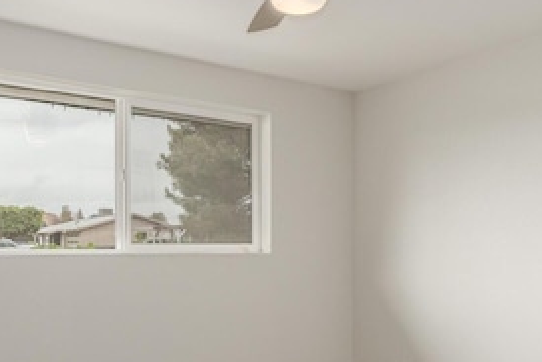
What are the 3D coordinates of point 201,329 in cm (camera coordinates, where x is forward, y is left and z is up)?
(350, 39, -84)

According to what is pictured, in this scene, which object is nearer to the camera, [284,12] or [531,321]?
[284,12]

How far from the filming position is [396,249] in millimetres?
3843

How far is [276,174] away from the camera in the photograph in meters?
3.89

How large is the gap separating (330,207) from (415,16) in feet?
5.08

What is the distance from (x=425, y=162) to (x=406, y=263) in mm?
623

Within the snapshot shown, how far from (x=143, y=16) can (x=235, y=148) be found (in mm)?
1125

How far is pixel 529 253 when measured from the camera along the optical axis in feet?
10.0

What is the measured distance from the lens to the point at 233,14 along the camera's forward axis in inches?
115

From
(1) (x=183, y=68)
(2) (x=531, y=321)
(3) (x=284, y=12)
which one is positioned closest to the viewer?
(3) (x=284, y=12)

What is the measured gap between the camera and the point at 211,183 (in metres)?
3.76

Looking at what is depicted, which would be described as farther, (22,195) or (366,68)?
(366,68)

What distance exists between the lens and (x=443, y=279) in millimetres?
3508

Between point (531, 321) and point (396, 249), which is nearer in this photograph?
point (531, 321)

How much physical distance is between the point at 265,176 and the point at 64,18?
146cm

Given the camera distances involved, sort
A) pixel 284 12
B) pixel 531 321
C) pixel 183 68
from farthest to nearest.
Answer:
1. pixel 183 68
2. pixel 531 321
3. pixel 284 12

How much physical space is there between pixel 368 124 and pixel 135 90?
1.54 m

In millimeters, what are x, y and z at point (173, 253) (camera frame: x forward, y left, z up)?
(3457, 531, -406)

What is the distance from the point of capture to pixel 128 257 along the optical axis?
329 centimetres

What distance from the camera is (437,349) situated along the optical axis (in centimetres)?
351

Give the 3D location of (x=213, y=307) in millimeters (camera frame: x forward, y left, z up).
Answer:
(3557, 326, -727)

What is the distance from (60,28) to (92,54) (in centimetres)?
20

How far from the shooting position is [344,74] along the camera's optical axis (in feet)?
12.6
